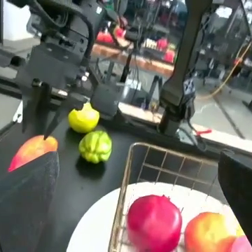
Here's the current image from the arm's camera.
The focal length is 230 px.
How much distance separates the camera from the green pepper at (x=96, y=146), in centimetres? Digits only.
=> 44.0
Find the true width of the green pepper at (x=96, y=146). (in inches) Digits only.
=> 2.6
